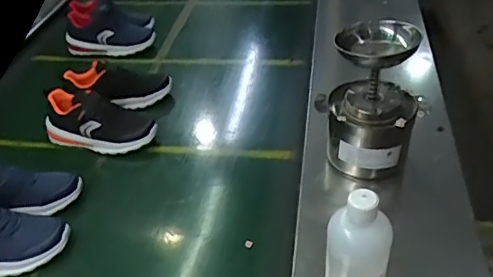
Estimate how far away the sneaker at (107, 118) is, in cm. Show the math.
Opposite edges: (48, 112), (155, 134)
True size across the view ≈ 21.7 cm
Apparent size = √((155 − 48)² + (134 − 112)²) = 109 px
Focal length ≈ 510 px
Depth = focal length × true size / apparent size = 510 × 21.7 / 109 = 101.5 cm
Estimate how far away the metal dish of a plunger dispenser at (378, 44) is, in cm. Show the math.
Opposite edges: (334, 41), (421, 41)
True size across the view ≈ 13.2 cm
Apparent size = 421 − 334 = 87 px
Depth = focal length × true size / apparent size = 510 × 13.2 / 87 = 77.4 cm
